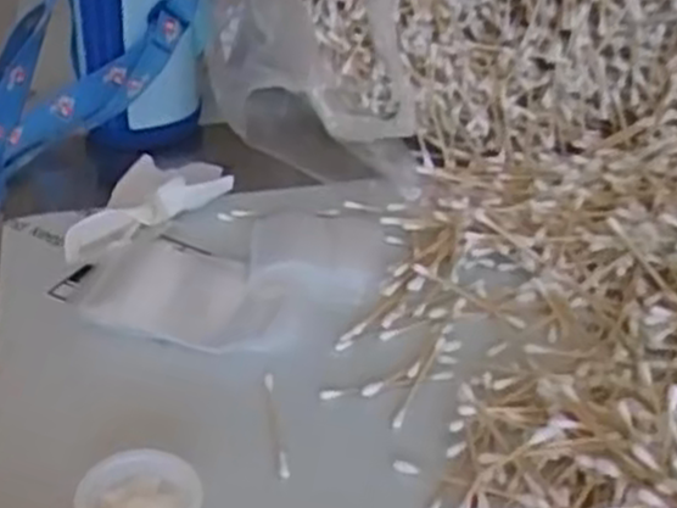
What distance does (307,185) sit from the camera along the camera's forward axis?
26.77 inches

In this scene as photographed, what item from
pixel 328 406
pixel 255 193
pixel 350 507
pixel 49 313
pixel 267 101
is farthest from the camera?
pixel 267 101

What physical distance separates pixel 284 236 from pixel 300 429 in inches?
6.84

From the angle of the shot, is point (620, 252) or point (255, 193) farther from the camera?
point (255, 193)

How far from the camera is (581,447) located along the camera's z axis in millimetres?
457

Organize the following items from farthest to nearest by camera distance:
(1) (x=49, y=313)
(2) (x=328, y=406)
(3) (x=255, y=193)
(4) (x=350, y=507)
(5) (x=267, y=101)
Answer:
(5) (x=267, y=101) > (3) (x=255, y=193) > (1) (x=49, y=313) > (2) (x=328, y=406) > (4) (x=350, y=507)

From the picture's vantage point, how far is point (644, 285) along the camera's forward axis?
0.578m

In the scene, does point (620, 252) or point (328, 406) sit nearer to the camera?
point (328, 406)

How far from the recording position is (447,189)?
67.2 cm

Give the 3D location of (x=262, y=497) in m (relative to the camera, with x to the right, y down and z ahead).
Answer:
(-0.036, 0.113, 0.449)

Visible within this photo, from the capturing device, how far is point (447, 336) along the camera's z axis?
552mm

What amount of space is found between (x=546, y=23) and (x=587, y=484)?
36.3cm

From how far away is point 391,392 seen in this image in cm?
51.2

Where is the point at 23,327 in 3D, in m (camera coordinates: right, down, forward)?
(-0.182, 0.043, 0.542)

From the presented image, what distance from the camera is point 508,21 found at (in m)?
0.716

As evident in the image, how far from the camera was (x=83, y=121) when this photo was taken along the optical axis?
0.704 metres

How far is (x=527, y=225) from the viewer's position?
2.059ft

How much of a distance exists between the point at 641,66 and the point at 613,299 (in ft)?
0.678

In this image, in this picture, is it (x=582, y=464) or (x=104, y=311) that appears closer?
(x=582, y=464)

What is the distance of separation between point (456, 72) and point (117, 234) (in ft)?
0.830

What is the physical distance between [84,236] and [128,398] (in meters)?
0.134

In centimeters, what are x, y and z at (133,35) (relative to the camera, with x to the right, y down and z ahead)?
(-14.8, -15.7, 68.3)

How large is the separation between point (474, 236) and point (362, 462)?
192 mm
